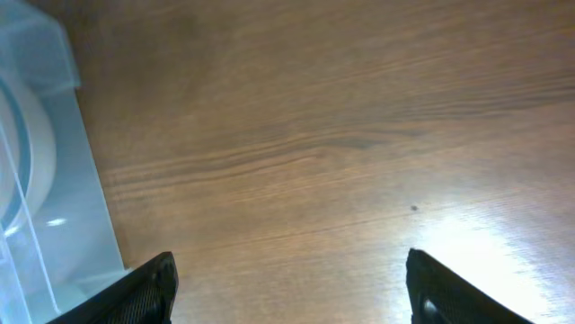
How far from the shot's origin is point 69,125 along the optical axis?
12.14 inches

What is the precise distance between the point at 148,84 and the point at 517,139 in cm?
36.4

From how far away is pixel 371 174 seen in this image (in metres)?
0.28

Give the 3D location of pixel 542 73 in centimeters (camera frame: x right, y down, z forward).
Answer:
(23.5, -8.0, 26.3)

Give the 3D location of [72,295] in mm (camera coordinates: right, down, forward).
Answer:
(-237, 150, 322)

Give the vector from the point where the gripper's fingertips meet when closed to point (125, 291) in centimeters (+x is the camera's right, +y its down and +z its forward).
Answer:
(-3.7, -0.4, -2.7)

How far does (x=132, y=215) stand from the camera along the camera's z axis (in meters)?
0.31

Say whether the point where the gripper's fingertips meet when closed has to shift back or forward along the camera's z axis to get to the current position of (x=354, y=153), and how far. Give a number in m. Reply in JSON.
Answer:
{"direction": "forward", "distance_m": 0.191}

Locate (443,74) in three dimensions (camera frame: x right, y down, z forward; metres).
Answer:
(0.149, -0.081, 0.272)

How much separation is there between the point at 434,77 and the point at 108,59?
0.33m

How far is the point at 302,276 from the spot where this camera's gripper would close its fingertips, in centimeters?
22.3

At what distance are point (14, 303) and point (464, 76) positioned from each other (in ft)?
1.29

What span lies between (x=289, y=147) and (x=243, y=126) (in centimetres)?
5.1

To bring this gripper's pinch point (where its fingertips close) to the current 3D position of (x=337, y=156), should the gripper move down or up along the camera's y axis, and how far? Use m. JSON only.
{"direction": "up", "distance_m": 0.040}

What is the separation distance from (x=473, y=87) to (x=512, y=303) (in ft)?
0.70

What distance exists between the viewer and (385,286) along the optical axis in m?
0.29

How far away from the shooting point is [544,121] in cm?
26.6

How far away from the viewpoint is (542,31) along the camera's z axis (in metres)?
0.26

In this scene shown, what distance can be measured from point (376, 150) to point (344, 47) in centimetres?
10.4

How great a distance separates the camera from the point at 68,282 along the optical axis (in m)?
0.32

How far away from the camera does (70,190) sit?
1.033 feet

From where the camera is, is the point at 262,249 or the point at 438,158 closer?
the point at 438,158

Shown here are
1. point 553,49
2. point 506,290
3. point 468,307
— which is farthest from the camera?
point 506,290

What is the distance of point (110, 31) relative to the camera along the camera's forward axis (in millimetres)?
301

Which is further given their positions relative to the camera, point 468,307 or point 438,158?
point 438,158

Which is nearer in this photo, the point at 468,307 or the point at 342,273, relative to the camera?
the point at 468,307

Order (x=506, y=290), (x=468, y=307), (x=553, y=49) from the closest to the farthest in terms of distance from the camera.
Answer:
(x=468, y=307), (x=553, y=49), (x=506, y=290)
